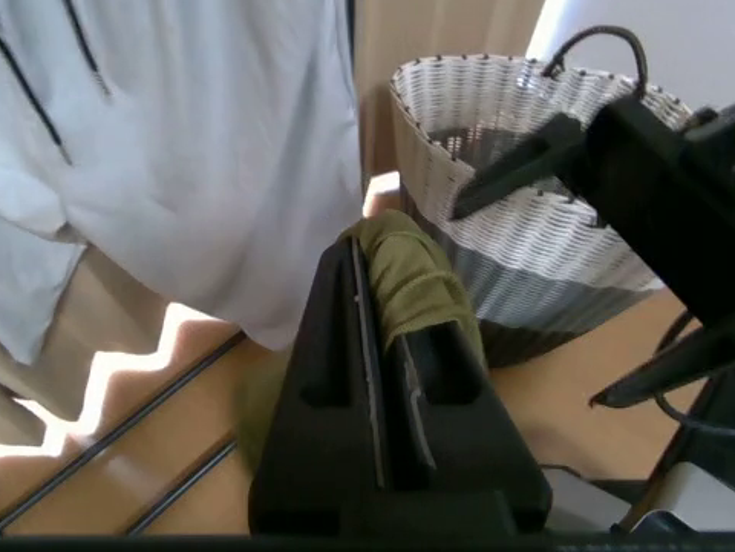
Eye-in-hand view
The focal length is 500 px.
So how far away from us is point (x=631, y=325) in this picture? No need to be exact. Don't use digits. One thousand ninety-two millimetres
how far apart point (x=46, y=28) and point (x=75, y=32)
No need to be exact. Don't use digits. Seventeen millimetres
Let me check the distance from point (x=712, y=431) to point (x=209, y=390). No need to be exact. Don't use digits. Seven hundred ninety-one millimetres
How far is point (x=631, y=325) from point (x=576, y=399)? No need to be exact. Don't use digits. Two hundred twenty-eight millimetres
